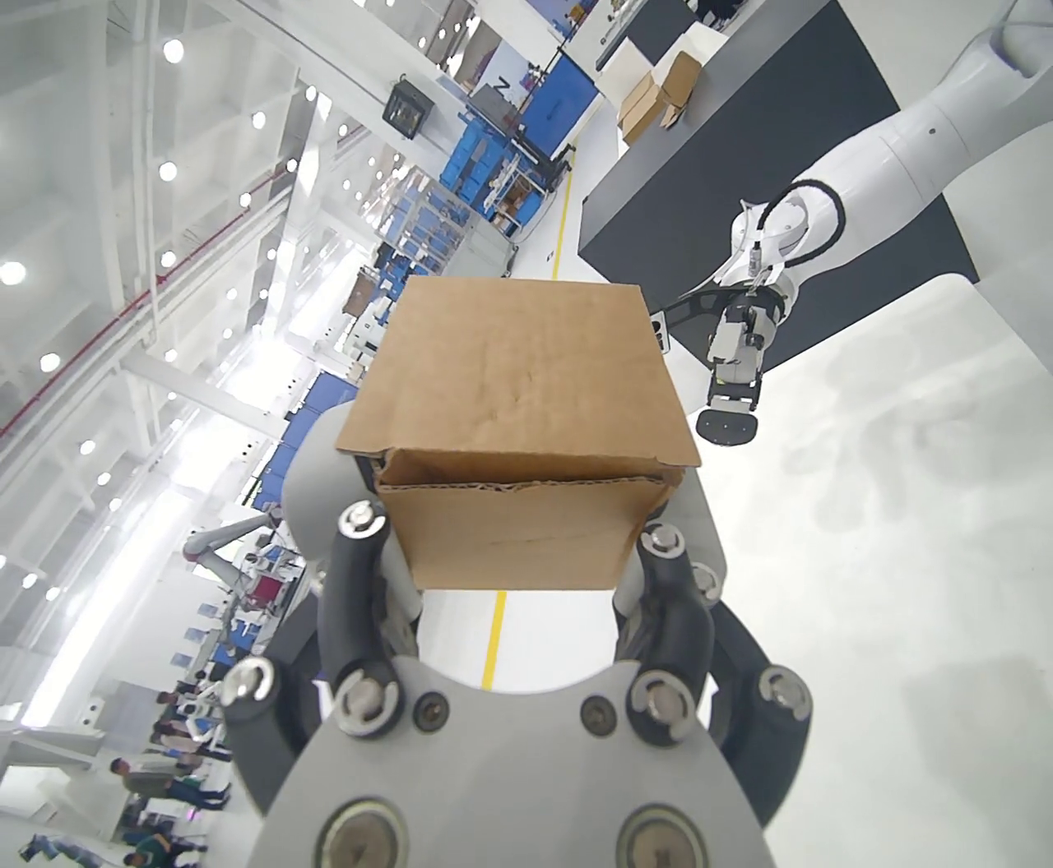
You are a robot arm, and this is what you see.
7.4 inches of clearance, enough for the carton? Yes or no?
Yes
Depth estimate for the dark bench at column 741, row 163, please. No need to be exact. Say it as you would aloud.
Thirty-five inches
